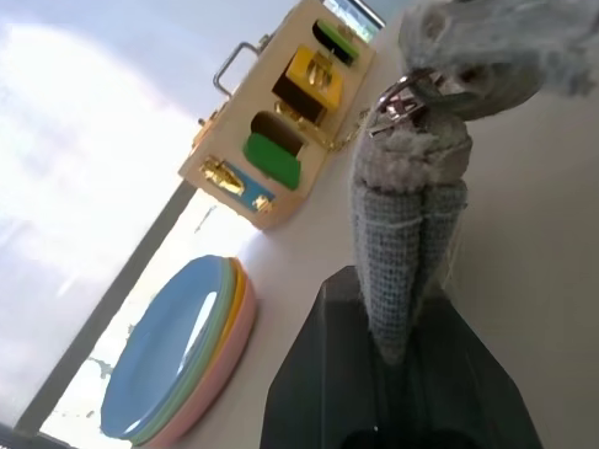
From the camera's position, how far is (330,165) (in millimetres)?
542

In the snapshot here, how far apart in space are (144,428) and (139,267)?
1.496 feet

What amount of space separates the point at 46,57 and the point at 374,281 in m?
0.909

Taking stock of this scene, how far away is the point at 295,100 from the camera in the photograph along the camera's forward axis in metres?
0.570

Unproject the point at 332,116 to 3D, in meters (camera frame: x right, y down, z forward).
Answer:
(0.040, -0.129, 0.585)

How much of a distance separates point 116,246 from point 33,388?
245 mm

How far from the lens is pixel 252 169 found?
0.519 m

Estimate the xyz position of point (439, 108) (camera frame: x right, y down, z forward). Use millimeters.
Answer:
(20, -16, 67)

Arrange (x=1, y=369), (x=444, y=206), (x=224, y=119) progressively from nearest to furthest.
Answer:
(x=444, y=206), (x=224, y=119), (x=1, y=369)

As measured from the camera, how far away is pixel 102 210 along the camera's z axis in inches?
32.24

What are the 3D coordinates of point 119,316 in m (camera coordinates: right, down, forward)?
(-0.290, 0.150, 0.798)

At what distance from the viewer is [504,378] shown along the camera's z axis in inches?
2.41

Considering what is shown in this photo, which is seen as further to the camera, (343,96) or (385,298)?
(343,96)

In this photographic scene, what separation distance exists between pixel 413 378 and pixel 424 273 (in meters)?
0.014

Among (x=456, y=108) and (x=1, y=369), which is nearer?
(x=456, y=108)

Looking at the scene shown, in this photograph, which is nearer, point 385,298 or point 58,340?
point 385,298

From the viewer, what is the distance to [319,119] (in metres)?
0.575

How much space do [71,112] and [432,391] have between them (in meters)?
0.882

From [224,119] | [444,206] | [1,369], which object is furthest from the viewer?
[1,369]

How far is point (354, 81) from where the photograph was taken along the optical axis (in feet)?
2.020

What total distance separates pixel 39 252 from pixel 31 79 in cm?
28.0

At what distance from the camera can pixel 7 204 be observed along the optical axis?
0.763 meters

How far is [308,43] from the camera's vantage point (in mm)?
586
